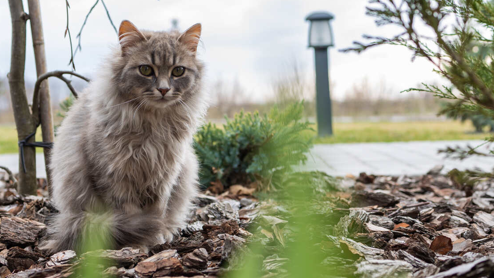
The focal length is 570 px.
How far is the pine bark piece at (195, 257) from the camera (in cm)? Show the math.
Edges: (182, 259), (208, 259)
Real size ≈ 12.1 cm
Size in the image = 208 − 182 = 26 px
Distance from the camera = focal length × real size / size in the image = 570 × 12.1 / 26 = 265.3 cm
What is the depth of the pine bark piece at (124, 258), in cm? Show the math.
Edges: (101, 256), (147, 256)
Real size ≈ 22.2 cm
Size in the image = 147 − 101 = 46 px
Distance from the camera = focal length × real size / size in the image = 570 × 22.2 / 46 = 275.1 cm
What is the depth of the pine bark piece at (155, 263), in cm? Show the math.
Edges: (134, 269), (181, 263)
Real size ≈ 20.9 cm
Size in the image = √((181 − 134)² + (269 − 263)²) = 47 px
Distance from the camera = focal length × real size / size in the image = 570 × 20.9 / 47 = 253.5 cm
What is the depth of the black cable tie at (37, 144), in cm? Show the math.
Edges: (21, 172), (52, 142)
Real size ≈ 31.9 cm
Size in the image = √((52 − 21)² + (172 − 142)²) = 43 px
Distance from the camera = focal length × real size / size in the image = 570 × 31.9 / 43 = 422.9 cm
